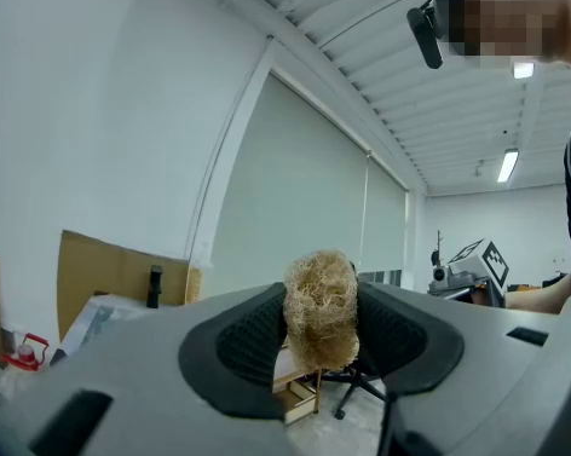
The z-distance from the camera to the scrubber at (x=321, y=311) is 0.105 m.
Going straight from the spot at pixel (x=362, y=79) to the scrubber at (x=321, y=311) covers 2.238 m.
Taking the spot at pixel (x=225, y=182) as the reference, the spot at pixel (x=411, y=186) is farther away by 2.184 m.
